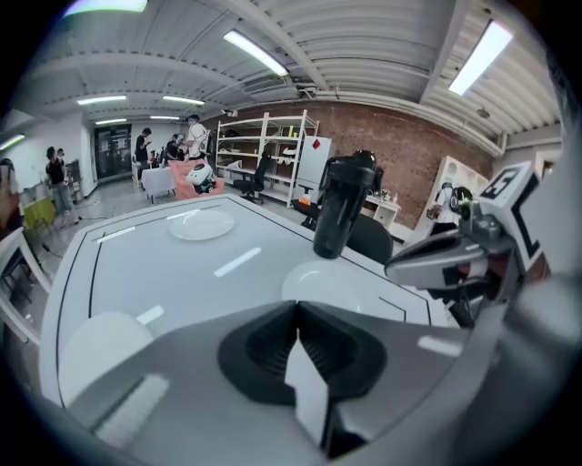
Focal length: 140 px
If I'm looking through this camera, how far away is the point at column 338, row 170?
1. 436 millimetres
2. 97 millimetres
3. 205 millimetres
4. 45 millimetres
Answer: 3.
how far between the point at column 273, row 143 and the point at column 333, row 161
1. 18921 millimetres
2. 6375 millimetres
3. 3700 millimetres
4. 10983 millimetres
Answer: 3.
I need the actual distance from the point at column 338, row 170 to the point at column 276, row 165, not the on-screen one.
1. 6275 millimetres
2. 3492 millimetres
3. 11274 millimetres
Answer: 2.
Give me the range from the camera to the point at column 333, row 161.
1. 349 millimetres
2. 213 millimetres
Answer: 2.
Is the point at column 326, row 297 or the point at column 237, row 255 the nearer one?
1. the point at column 326, row 297
2. the point at column 237, row 255
Answer: 1.
how far is it the point at column 237, row 255 to the point at column 326, row 297
1. 239 millimetres
2. 170 millimetres
Answer: 2.
How far does the point at column 273, row 143 lie from the point of view of this shot?
1. 335 millimetres
2. 3138 millimetres
3. 1489 millimetres
4. 707 millimetres
Answer: 2.
From the camera's point of view, is the point at column 276, row 165 more than 6600 millimetres away?
1. Yes
2. No
Answer: 2.
